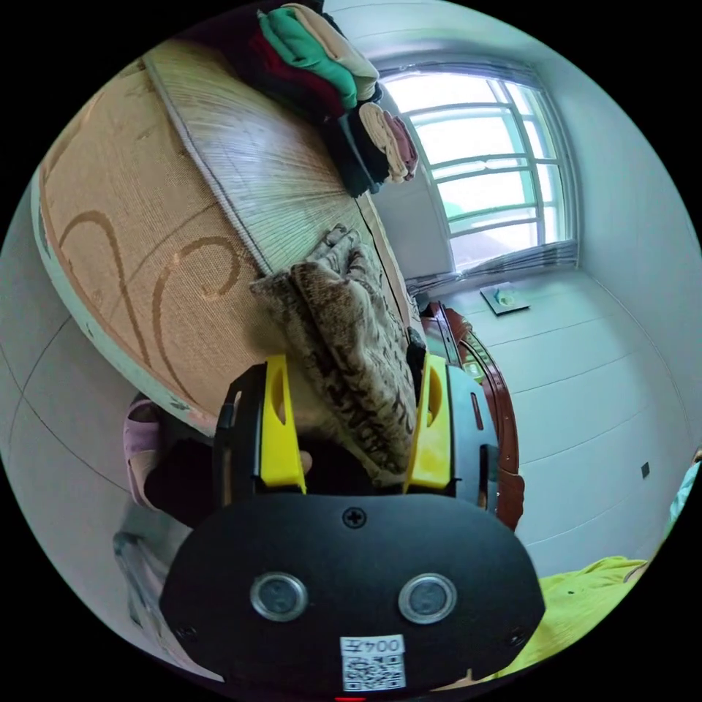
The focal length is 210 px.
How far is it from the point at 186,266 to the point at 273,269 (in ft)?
0.253

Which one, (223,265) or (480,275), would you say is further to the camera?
(480,275)

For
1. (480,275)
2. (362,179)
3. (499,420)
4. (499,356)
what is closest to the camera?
(362,179)

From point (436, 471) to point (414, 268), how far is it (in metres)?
2.811

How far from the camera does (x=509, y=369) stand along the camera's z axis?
1622mm

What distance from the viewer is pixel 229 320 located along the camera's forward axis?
14.1 centimetres

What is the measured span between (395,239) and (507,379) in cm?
196.2

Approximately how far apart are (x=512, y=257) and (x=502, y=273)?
276 mm

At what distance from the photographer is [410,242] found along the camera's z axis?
7.341 ft

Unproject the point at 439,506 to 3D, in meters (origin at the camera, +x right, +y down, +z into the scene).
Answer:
(0.024, 0.042, 0.047)

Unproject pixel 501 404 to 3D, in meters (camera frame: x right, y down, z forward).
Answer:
(1.144, 0.368, 1.357)

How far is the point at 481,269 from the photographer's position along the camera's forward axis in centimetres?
231.6

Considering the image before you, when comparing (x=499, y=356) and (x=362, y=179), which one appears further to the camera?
(x=499, y=356)

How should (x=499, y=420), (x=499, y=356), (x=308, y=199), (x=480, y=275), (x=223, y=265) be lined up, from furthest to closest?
(x=480, y=275), (x=499, y=356), (x=499, y=420), (x=308, y=199), (x=223, y=265)

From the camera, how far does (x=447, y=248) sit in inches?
88.68

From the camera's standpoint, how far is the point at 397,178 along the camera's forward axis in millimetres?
587

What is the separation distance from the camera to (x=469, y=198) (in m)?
1.815

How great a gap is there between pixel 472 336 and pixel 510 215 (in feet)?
5.841

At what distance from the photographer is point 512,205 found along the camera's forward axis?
171.0 centimetres

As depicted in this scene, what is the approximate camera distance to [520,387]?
146.7 cm

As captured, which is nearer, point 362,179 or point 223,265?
point 223,265

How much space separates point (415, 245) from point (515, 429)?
2236 millimetres

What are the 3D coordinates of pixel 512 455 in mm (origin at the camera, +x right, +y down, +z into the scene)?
(1088, 681, 1086)
